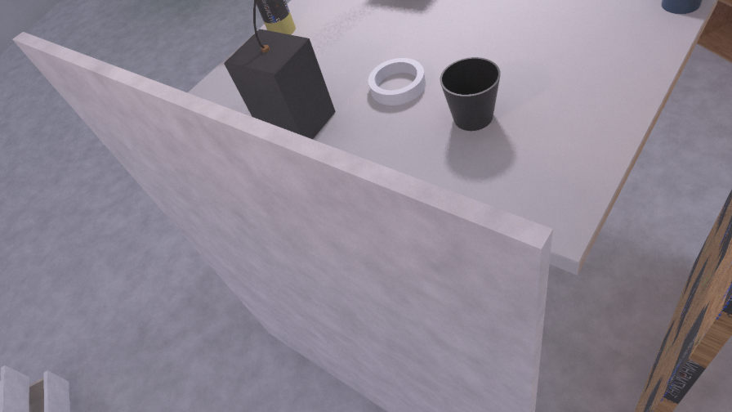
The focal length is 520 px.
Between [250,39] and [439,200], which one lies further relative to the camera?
[250,39]

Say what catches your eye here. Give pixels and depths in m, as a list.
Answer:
- cup (470, 82): 0.824 m

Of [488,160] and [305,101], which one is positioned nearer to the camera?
[488,160]

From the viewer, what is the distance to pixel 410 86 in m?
0.880

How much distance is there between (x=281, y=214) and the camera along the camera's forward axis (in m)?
0.660

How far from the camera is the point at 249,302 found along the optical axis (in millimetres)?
1385

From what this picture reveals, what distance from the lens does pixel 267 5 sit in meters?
1.047

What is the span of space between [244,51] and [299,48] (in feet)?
0.307

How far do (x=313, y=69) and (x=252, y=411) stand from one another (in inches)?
41.91

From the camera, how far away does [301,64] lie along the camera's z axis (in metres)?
0.803

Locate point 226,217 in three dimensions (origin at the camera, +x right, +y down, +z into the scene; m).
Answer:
(-0.227, 0.019, 0.839)

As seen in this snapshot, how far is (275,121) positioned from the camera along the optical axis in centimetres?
86.4

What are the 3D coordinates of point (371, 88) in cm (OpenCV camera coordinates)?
(0.9, -20.5, 90.0)

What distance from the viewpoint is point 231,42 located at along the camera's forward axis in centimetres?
274.6

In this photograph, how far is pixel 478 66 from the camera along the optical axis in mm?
800

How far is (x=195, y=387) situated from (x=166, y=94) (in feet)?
3.973

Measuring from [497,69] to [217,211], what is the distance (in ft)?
1.615

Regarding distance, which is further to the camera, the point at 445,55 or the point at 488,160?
the point at 445,55
